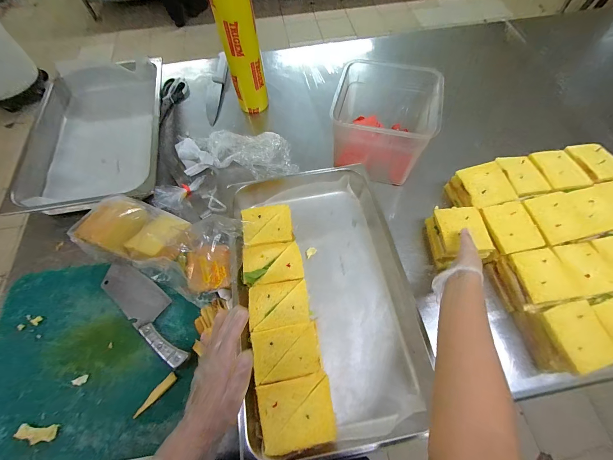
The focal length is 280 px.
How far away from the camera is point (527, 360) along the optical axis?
0.511 metres

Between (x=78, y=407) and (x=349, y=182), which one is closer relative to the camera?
(x=78, y=407)

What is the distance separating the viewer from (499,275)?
1.818 feet

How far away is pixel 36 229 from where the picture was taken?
65.7 cm

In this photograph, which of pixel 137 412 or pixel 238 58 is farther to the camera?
pixel 238 58

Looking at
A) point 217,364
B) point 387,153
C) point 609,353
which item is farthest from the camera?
point 387,153

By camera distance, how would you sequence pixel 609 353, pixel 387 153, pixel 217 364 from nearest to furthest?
1. pixel 217 364
2. pixel 609 353
3. pixel 387 153

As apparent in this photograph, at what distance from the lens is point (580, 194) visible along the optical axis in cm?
59.5

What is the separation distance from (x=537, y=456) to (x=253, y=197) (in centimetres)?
152.2

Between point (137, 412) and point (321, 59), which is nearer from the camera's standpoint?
point (137, 412)

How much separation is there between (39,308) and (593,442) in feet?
6.405

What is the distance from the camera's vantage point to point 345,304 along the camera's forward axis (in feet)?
1.839

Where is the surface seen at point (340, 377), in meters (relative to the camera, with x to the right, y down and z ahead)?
(0.061, 0.265, 0.497)

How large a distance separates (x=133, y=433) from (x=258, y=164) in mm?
589

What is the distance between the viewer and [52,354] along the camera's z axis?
50.8cm

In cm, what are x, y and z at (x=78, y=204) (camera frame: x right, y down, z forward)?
(-54.0, -6.1, 65.8)

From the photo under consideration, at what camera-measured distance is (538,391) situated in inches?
19.39

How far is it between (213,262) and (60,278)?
315mm

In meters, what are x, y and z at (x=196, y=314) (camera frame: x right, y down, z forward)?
(-0.211, 0.161, 0.530)

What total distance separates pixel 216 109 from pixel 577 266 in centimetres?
97.6

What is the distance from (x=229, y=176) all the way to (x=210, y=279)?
12.89 inches

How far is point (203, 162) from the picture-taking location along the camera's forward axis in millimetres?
703

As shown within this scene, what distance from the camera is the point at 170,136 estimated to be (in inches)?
32.96
